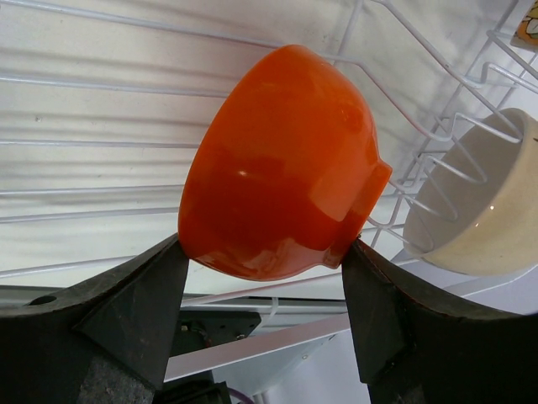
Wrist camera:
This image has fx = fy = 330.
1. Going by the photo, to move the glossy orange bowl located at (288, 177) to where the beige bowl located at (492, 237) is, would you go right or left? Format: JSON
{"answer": "right"}
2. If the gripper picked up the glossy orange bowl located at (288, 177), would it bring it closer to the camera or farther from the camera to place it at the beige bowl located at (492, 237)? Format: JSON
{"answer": "farther"}
